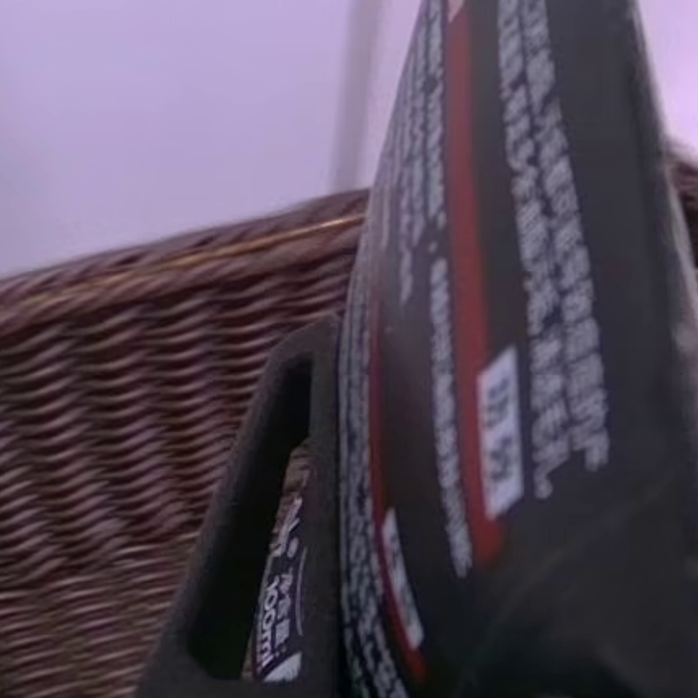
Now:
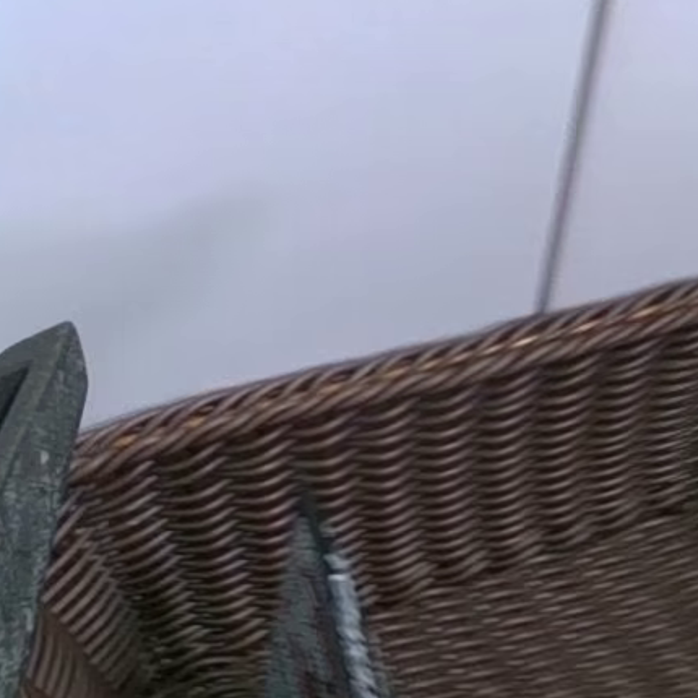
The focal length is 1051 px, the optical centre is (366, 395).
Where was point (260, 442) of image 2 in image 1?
[32, 342]
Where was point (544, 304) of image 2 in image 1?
[356, 182]
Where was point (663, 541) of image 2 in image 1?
hidden
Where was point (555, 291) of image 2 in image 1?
[368, 167]
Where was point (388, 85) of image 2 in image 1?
out of view
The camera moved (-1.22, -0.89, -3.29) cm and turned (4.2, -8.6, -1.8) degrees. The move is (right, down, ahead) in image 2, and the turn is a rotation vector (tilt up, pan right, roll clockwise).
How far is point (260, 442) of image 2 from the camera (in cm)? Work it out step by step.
In image 1: (32, 342)
Lens distortion: small
Corrected for the turn = (32, 342) rotated by (-4.2, 8.6, 1.8) degrees = (200, 412)
Parallax in x = 200 - 260 = -60 px
Pixels from centre = 200 - 366 = -166 px
Depth = (focal length · move right - pixels from centre · move ahead) / parallax = (1051 · (-1.22) - (-166) · (-3.29)) / (-60) = (-1282.22 - 546.14) / (-60) = -1828.36 / (-60) = 30.5 cm
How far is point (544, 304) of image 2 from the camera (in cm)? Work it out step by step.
In image 1: (356, 182)
Lens distortion: small
Corrected for the turn = (356, 182) rotated by (-4.2, 8.6, 1.8) degrees = (519, 262)
Parallax in y = 262 - 304 = -42 px
Pixels from centre = 262 - 395 = -133 px
Depth = (focal length · move down - pixels from centre · move ahead) / parallax = (1051 · (-0.89) - (-133) · (-3.29)) / (-42) = (-935.39 - 437.57) / (-42) = -1372.96 / (-42) = 32.7 cm
